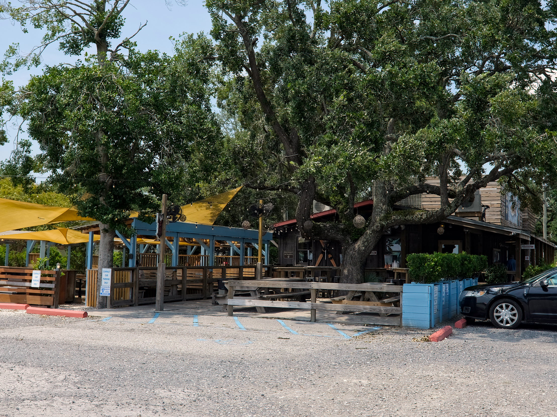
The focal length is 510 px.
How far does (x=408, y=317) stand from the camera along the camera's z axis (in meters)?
11.6

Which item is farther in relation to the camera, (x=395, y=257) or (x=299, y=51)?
(x=395, y=257)

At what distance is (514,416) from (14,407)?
16.6ft

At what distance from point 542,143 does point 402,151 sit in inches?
118

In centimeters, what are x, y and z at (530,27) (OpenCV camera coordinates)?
(677, -486, 1356)

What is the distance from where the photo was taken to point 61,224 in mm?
38044

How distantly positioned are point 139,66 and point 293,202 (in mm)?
24238

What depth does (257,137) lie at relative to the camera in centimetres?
2040

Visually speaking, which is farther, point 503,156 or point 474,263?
point 474,263

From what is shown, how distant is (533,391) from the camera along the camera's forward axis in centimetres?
610

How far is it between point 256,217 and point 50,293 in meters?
6.83

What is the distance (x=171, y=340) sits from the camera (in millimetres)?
9694

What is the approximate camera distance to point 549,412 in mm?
5246

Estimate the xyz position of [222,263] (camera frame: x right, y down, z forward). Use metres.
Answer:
(-3.49, 3.42, 31.55)

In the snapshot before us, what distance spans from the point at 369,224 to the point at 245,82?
7.22 metres

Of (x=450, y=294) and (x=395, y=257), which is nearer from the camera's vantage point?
(x=450, y=294)

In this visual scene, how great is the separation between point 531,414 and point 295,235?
795 inches

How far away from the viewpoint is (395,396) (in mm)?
5810

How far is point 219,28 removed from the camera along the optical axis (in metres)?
16.3

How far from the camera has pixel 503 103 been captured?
11.0 meters

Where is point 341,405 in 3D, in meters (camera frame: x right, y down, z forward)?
(0.68, 2.11, 5.44)

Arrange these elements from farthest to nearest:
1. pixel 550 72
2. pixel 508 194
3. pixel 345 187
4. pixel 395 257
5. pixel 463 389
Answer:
pixel 508 194 > pixel 395 257 > pixel 345 187 > pixel 550 72 > pixel 463 389

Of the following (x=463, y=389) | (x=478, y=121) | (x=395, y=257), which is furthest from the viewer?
(x=395, y=257)
